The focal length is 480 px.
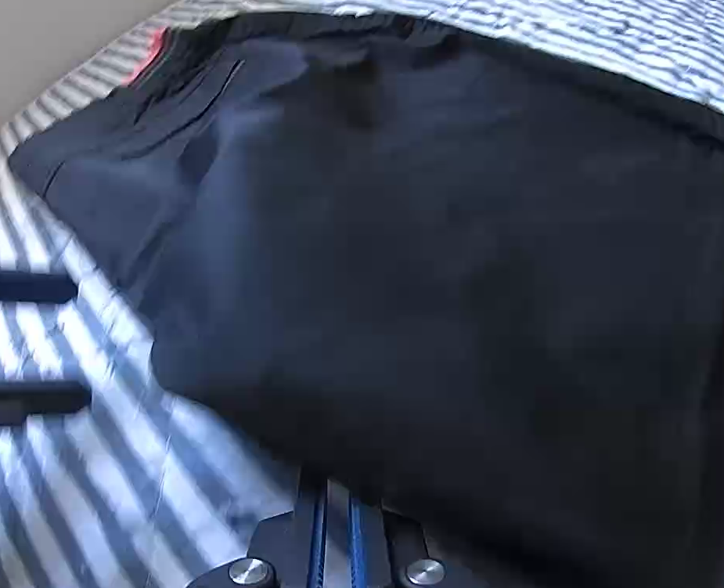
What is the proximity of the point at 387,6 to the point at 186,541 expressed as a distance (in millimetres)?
398

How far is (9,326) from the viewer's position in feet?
0.721

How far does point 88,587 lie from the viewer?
12.9cm

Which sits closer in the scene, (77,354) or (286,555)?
(286,555)

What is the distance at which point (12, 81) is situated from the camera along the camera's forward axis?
16.83 inches

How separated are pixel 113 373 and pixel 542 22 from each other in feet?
1.139

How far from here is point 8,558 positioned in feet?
0.453

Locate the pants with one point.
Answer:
[491,278]

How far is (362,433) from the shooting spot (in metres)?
0.110

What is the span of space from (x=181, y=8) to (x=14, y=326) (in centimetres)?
48.9

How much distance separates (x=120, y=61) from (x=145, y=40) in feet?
0.156

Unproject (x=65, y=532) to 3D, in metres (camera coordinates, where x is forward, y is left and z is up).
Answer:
(0.143, 0.114, -0.090)

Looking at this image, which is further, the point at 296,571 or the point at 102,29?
the point at 102,29

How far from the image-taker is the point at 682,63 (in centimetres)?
23.5

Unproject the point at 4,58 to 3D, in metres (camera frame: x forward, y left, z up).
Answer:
(0.403, 0.410, 0.295)

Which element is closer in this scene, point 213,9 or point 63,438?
point 63,438

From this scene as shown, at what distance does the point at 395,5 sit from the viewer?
35.3 centimetres

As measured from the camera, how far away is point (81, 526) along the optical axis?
5.67 inches
